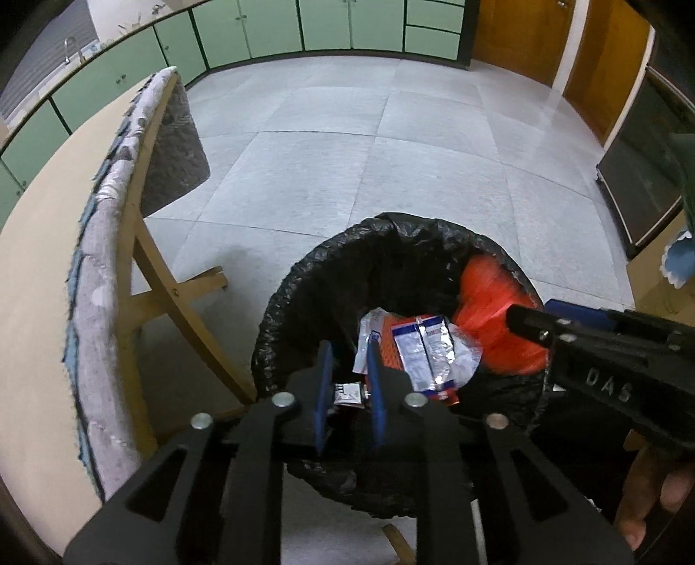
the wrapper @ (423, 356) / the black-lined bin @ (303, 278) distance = 0.214 metres
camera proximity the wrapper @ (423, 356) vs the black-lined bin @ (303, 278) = the black-lined bin
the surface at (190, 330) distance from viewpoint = 0.311 metres
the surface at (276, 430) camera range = 0.068 metres
